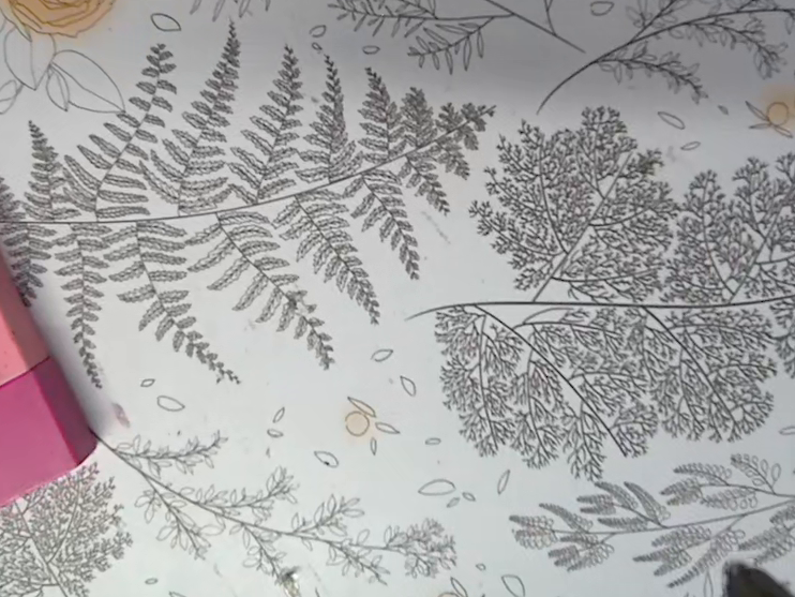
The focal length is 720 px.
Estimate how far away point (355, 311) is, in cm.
22.6
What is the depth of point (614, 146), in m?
0.225
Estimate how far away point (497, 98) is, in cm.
22.3
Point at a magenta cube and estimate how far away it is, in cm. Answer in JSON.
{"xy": [26, 447], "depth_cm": 21.1}
